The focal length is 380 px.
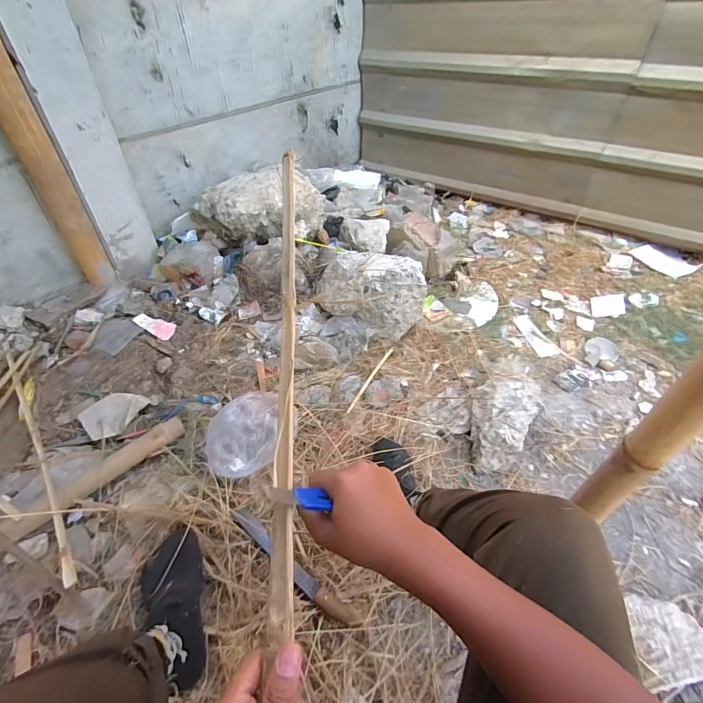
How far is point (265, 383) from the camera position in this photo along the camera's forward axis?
106.5 cm

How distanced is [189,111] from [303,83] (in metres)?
0.558

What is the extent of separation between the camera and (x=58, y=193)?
3.604 ft

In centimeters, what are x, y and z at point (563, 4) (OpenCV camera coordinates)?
(76.7, -125.7, 136.3)

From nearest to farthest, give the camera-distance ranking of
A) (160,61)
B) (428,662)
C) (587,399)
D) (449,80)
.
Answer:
(428,662) < (587,399) < (160,61) < (449,80)

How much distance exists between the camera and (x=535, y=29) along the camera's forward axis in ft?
4.764

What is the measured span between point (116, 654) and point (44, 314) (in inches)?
44.24

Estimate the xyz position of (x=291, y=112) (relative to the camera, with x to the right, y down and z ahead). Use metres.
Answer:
(-0.268, -1.062, 1.671)

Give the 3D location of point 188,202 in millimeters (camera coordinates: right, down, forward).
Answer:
(-648, -595, 1502)

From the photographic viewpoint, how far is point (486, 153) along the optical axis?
179.9 centimetres

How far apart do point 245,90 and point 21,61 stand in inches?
29.26

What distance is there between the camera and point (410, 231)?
1.397 meters

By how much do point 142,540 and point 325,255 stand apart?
3.386 feet

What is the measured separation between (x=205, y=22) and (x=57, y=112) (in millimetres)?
580

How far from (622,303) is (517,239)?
19.93 inches

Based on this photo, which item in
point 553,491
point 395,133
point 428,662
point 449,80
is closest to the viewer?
point 428,662

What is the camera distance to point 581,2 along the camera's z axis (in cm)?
133.1

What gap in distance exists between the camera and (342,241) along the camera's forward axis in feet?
4.685

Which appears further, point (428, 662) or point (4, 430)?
point (4, 430)

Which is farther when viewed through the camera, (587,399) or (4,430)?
(587,399)

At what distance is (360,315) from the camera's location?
1.182 metres

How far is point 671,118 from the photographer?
4.196 feet

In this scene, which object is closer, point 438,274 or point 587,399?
point 587,399
